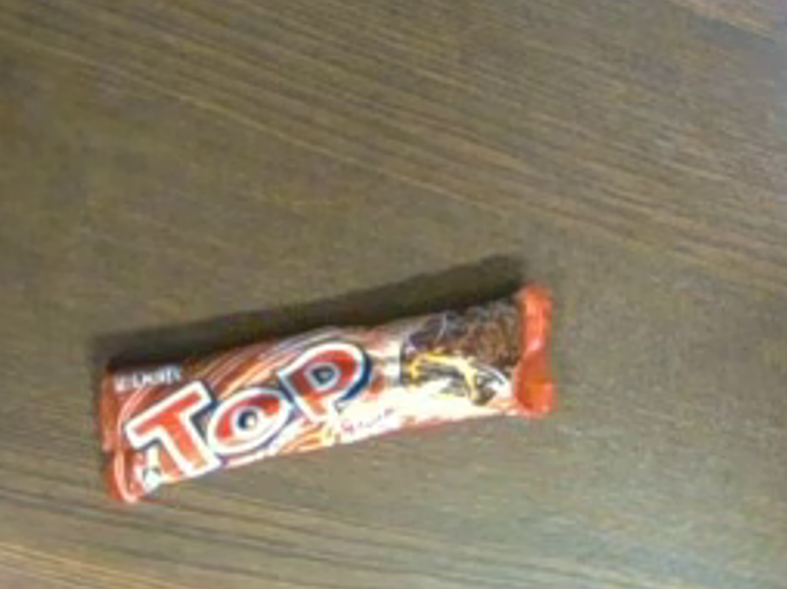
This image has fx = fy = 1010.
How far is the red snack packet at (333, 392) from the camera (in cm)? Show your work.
Actual size ~ 17.4 cm
Opposite edges: (103, 439), (543, 350)
Apparent size = sqrt((543 - 103)**2 + (439 - 350)**2) = 449 px
Depth = focal length * actual size / apparent size = 1010 * 17.4 / 449 = 39.1 cm
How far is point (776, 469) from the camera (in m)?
0.429
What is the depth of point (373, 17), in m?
0.402
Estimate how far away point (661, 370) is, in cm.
42.1
